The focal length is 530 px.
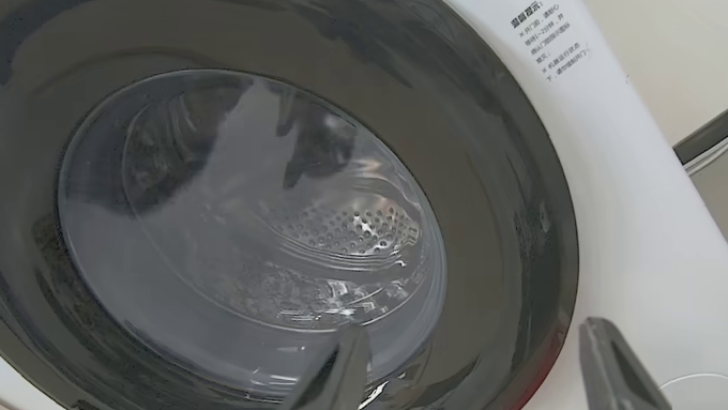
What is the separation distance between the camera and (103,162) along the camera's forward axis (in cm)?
42.3

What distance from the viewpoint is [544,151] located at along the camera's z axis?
1.018 ft

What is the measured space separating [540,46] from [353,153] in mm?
157

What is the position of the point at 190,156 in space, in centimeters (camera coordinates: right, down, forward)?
(-12.8, -3.5, 43.0)

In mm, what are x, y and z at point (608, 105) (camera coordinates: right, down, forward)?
(159, -66, 327)

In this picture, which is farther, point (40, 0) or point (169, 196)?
point (169, 196)

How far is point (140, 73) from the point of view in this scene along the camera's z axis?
14.14 inches

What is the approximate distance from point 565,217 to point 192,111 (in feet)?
0.893

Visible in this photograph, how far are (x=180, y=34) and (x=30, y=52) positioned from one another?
0.305 feet

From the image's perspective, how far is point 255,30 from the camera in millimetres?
319

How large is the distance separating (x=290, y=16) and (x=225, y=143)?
140mm

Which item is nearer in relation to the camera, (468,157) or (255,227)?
(468,157)

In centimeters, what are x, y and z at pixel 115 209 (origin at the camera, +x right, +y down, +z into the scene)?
(-19.2, 0.5, 45.4)

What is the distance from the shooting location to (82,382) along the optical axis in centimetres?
49.5

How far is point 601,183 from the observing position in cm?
35.1

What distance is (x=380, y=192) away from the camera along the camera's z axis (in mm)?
423

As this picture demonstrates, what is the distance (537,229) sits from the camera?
33.3 centimetres

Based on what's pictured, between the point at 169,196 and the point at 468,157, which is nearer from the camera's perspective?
the point at 468,157

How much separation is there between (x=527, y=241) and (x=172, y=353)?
34.5 cm

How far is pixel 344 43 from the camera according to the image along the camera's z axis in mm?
310

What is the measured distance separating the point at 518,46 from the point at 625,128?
92 millimetres
